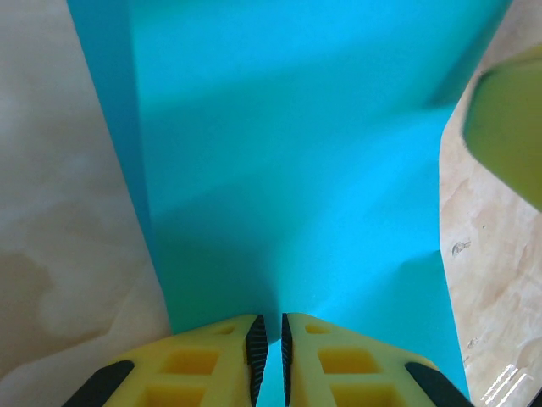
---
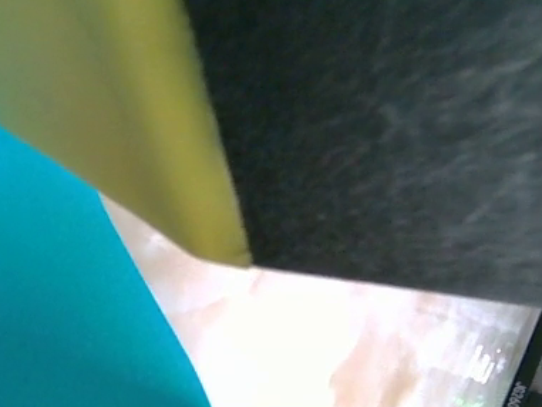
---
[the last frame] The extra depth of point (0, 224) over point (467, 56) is 2.7 centimeters.
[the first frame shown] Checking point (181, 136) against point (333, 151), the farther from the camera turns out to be point (333, 151).
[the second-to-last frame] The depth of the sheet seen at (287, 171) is 8.3 centimeters.
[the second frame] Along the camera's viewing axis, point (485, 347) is 28.1 centimeters out.
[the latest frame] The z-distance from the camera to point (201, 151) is 4.0 centimeters.
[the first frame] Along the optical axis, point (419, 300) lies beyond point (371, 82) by 4.2 centimeters.
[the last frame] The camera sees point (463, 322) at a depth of 24.1 centimeters.
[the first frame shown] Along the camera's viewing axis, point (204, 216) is 7.5 centimeters out.
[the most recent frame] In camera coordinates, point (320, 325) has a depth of 13.9 centimeters.
